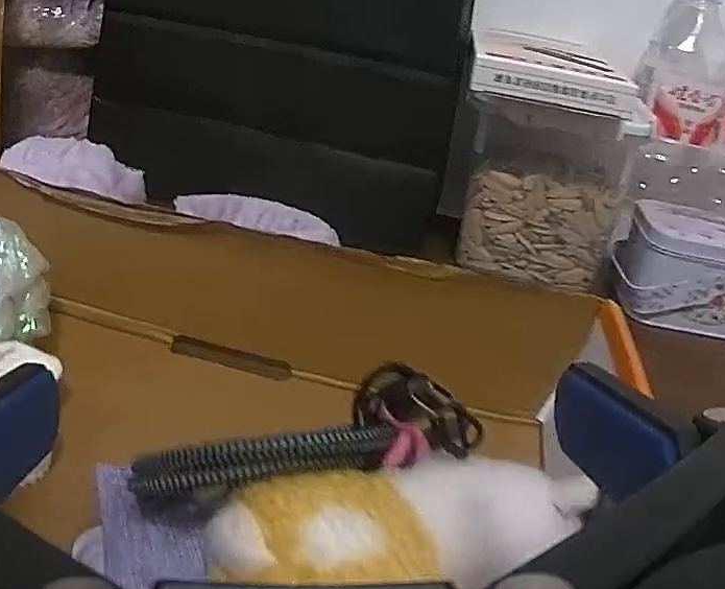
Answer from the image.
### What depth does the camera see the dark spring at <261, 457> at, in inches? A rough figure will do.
8

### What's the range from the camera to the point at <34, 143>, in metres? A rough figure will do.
0.41

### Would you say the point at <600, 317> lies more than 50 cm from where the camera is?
no

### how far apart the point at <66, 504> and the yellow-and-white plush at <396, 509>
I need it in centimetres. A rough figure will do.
13

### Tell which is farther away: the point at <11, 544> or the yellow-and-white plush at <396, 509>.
yellow-and-white plush at <396, 509>

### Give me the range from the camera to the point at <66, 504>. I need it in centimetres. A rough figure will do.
26

